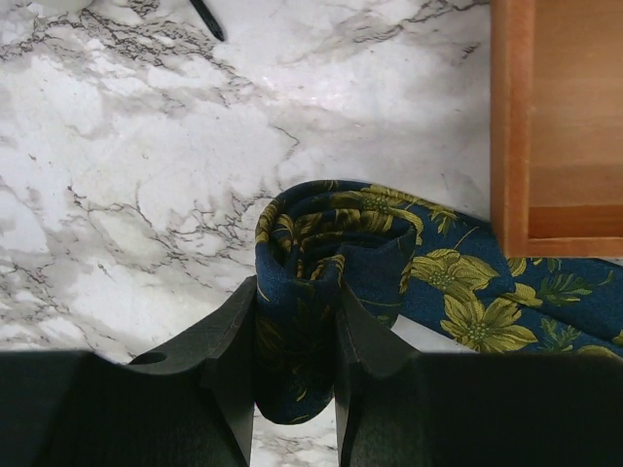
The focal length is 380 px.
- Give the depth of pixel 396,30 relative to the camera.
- 6.3 in
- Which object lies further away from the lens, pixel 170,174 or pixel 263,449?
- Pixel 263,449
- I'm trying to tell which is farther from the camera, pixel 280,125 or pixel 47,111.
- Pixel 47,111
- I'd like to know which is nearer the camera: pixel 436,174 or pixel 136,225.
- Pixel 436,174
